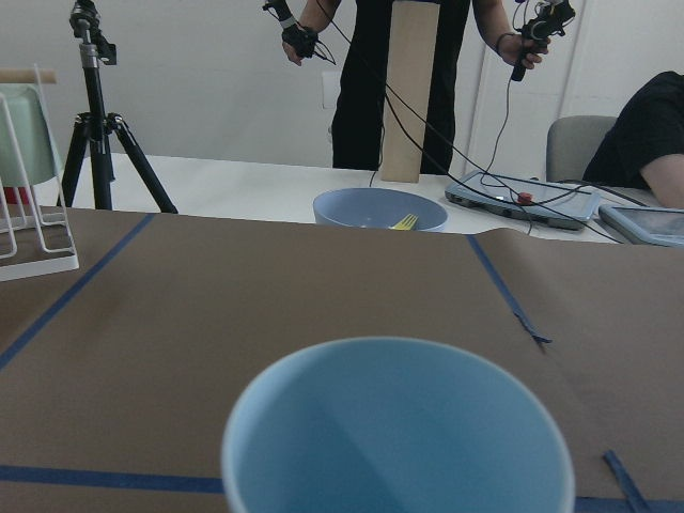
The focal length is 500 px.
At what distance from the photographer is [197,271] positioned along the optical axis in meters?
0.50

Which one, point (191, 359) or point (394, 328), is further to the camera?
point (394, 328)

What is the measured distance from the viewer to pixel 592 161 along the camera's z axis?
137.1 centimetres

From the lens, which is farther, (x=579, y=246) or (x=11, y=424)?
(x=579, y=246)

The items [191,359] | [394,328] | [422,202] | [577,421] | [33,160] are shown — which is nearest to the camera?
[577,421]

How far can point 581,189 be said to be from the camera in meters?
1.13

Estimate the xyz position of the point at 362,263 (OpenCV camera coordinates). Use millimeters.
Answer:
(22, 4, 536)

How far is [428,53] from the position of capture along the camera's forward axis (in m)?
1.07

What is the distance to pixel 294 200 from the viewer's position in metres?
1.06

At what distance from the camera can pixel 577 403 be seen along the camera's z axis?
339 millimetres

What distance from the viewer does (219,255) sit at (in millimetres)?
534

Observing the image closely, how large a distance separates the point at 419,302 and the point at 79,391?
0.28 metres

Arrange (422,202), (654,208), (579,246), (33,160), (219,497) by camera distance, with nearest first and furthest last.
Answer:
(219,497), (33,160), (579,246), (422,202), (654,208)

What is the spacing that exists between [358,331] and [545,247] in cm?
31.1

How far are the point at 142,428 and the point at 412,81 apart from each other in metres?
0.97

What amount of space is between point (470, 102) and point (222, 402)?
2310 millimetres

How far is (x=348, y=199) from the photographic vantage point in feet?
2.61

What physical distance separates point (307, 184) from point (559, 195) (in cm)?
56.7

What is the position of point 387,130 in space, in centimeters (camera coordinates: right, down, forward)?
(10.2, -29.3, 113.2)

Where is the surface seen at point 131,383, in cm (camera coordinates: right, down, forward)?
(-14.2, 8.4, 33.5)

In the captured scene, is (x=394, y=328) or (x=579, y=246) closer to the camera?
(x=394, y=328)

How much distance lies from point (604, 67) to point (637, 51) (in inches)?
5.96

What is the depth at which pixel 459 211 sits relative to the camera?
1.04 m
